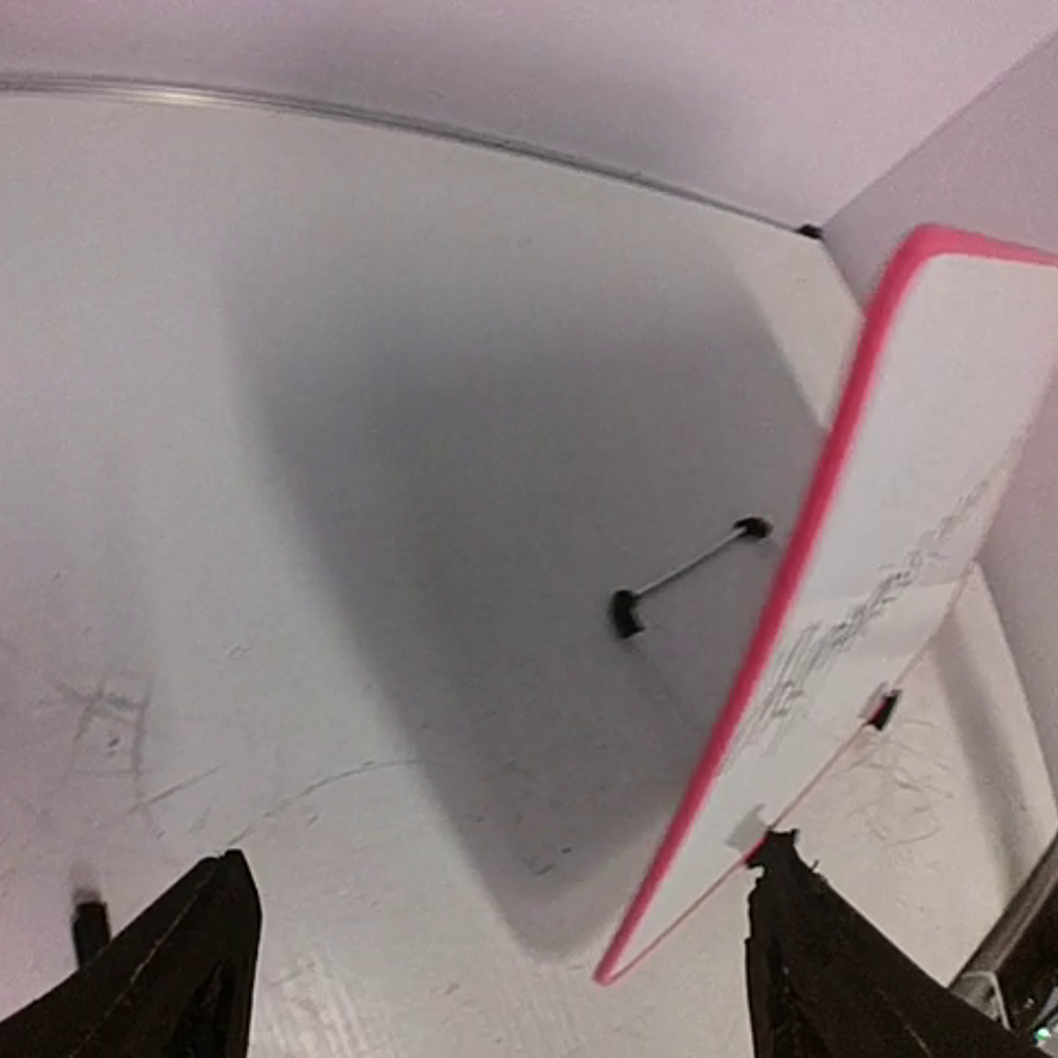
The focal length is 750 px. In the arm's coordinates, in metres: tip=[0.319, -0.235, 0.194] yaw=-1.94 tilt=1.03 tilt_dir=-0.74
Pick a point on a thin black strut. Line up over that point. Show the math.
Thin black strut: pixel (627, 613)
Going straight down, the gripper lands at: (233, 868)
Offset right in the picture: about 0.191 m
Offset up in the picture: about 0.139 m
Picture right, in the arm's axes = (cos(yaw), sin(yaw)) = (cos(-1.94), sin(-1.94)) = (-0.361, -0.933)
Picture up, in the arm's axes = (-sin(yaw), cos(yaw)) = (0.933, -0.361)
Move = offset right * picture right + offset up * picture up = 0.191 * (-0.361, -0.933) + 0.139 * (0.933, -0.361) = (0.061, -0.228) m
Goal = tip + move = (0.319, -0.235) + (0.061, -0.228) = (0.380, -0.463) m
Length of the move = sqrt(0.061^2 + (-0.228)^2) = 0.236 m
Lined up already (within 0.02 m)? 0.236 >= 0.02, so no
